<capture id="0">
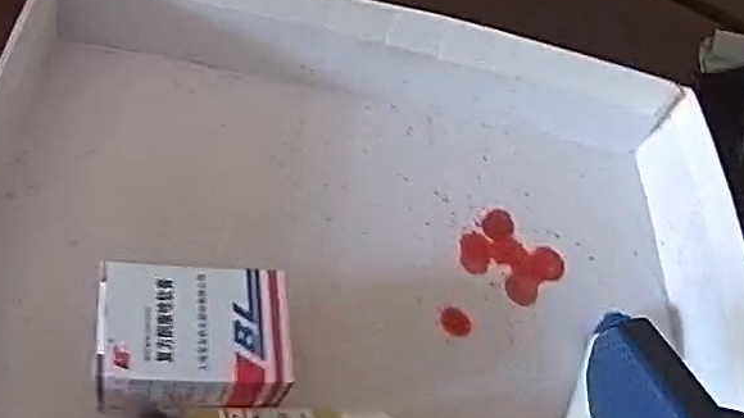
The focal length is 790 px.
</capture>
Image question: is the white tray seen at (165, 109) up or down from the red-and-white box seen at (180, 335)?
up
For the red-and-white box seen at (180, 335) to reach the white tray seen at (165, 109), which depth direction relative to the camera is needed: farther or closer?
farther
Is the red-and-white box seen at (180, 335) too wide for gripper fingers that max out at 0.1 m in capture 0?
nope
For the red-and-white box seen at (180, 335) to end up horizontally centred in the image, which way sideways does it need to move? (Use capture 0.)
right
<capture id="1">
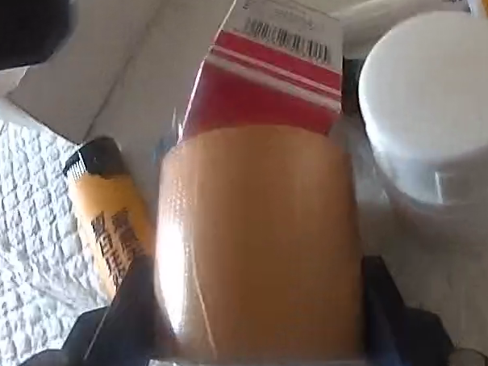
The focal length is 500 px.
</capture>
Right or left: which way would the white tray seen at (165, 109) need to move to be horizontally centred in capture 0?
right
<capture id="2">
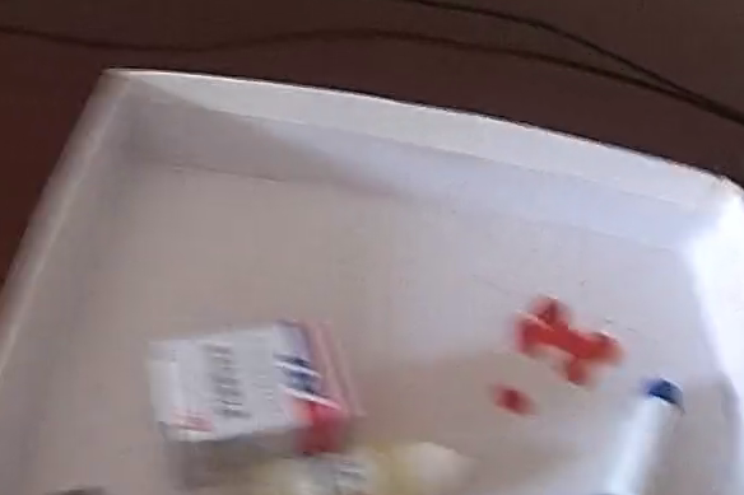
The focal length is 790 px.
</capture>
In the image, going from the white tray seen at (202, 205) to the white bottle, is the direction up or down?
down
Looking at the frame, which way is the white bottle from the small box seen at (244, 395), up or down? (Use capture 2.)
down
